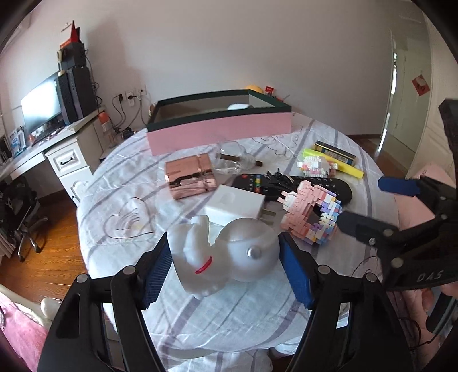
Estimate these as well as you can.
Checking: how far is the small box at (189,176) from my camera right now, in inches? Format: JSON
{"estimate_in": 7.4}
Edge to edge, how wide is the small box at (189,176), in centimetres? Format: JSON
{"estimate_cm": 5.1}
